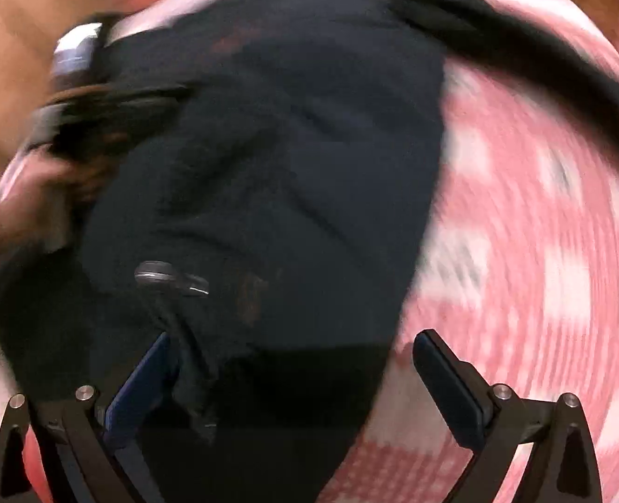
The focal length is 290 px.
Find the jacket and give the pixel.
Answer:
(282, 165)

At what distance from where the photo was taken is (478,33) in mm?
146

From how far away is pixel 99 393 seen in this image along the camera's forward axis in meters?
0.062

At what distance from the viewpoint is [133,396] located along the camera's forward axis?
71 mm

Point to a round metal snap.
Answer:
(156, 272)

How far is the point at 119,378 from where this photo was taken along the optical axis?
7.1 cm

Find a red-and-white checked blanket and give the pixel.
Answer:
(538,259)

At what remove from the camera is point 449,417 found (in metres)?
0.078
